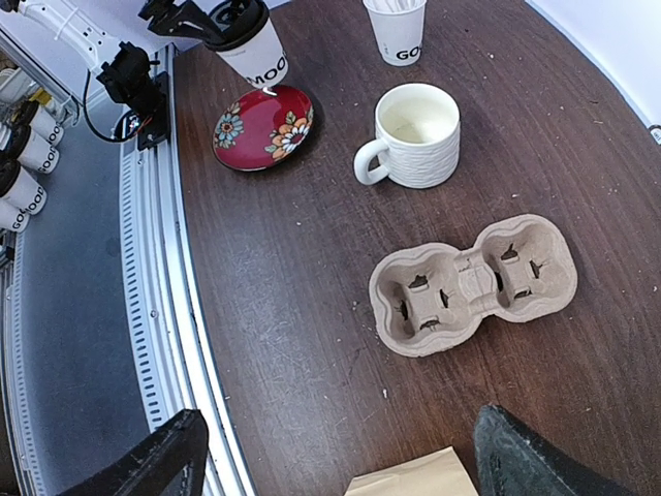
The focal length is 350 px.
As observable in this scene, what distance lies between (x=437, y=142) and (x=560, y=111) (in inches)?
9.76

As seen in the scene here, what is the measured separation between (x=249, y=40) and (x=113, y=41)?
0.905 feet

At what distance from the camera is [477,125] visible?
42.4 centimetres

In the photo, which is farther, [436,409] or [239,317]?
[239,317]

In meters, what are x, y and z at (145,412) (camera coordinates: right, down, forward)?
(-0.255, 0.224, 0.385)

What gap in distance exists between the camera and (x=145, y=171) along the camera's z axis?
523 mm

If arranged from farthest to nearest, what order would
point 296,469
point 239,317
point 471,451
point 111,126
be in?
point 111,126
point 239,317
point 296,469
point 471,451

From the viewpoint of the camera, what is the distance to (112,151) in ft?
1.864

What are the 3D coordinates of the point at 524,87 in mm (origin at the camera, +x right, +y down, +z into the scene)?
(278, -233, 430)

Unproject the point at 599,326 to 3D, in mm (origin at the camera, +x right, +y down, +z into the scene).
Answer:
(298, 91, 312)

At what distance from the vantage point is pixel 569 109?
0.404 m

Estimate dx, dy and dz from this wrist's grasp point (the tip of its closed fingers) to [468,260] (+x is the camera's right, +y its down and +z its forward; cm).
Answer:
(13.3, -3.9, 24.8)

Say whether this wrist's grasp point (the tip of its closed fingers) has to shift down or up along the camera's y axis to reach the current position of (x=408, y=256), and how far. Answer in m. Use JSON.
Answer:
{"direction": "up", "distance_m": 0.043}

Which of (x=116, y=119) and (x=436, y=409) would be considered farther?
(x=116, y=119)

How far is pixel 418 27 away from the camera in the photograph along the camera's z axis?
0.415 metres

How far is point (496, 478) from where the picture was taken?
78 millimetres

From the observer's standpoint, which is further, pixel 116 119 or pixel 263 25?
pixel 116 119

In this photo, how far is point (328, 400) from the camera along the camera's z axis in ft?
1.160

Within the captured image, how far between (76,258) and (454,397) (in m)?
0.618

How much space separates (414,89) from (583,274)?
0.947 ft

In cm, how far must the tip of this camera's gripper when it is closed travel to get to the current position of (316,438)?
29.4

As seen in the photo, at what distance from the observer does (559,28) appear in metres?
0.460

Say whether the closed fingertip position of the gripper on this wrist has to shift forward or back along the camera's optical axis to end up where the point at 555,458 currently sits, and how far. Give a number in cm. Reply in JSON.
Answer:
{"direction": "back", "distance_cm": 3.4}

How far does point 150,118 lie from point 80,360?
434 millimetres

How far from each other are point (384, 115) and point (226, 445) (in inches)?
16.74

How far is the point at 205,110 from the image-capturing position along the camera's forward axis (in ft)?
1.774

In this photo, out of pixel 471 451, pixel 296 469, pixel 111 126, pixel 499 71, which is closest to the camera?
pixel 471 451
